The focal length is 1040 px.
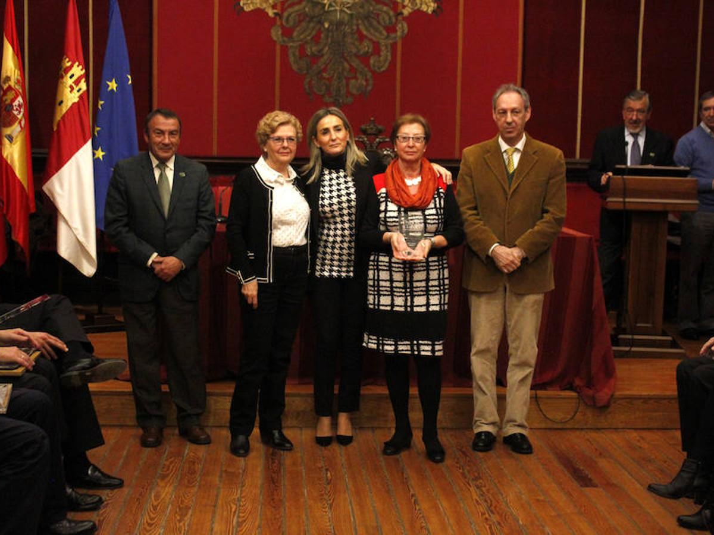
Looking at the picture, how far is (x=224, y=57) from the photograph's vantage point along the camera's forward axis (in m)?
7.73

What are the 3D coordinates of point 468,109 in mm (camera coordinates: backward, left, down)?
(-7959, -853, -1207)

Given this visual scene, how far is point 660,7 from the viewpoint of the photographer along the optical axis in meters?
7.89

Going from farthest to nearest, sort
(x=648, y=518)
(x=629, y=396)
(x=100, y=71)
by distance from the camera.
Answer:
(x=100, y=71)
(x=629, y=396)
(x=648, y=518)

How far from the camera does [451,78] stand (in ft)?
26.0

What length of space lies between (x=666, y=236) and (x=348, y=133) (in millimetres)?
2239

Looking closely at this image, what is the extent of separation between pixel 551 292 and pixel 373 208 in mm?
1228

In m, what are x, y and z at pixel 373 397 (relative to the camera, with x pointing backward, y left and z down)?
(-5.28, -0.09, 0.66)

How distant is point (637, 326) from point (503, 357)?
1057mm

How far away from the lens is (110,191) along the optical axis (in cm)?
481

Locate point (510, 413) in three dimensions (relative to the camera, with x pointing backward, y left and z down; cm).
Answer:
(-497, -73, 70)

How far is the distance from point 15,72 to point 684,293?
4.39 metres

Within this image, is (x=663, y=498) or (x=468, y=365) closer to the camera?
(x=663, y=498)

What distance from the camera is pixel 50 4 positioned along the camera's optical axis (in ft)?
24.5

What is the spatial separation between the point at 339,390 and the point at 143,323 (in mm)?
980

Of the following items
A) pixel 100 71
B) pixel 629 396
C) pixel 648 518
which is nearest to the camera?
pixel 648 518

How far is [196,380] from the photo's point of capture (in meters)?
4.96

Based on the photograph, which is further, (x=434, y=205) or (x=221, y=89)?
(x=221, y=89)

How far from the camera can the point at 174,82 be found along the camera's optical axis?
767cm

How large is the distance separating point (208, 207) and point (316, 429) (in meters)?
1.22

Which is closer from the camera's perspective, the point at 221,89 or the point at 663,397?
the point at 663,397

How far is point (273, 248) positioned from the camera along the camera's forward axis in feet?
15.4

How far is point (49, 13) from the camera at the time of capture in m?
7.48
